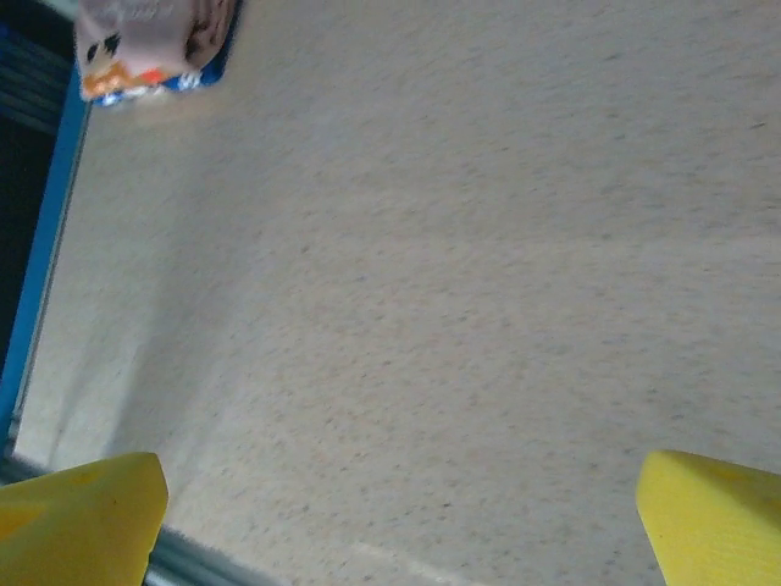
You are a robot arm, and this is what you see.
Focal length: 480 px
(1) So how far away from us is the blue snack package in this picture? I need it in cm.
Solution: 54.2 cm, roughly.
